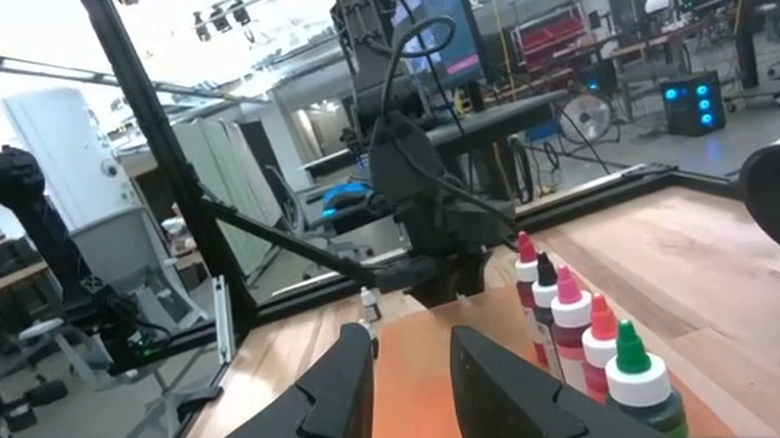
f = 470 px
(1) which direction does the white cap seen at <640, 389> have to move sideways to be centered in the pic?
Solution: left
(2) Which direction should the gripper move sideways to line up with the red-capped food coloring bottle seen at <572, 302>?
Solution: right
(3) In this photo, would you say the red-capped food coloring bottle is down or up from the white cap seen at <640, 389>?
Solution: up
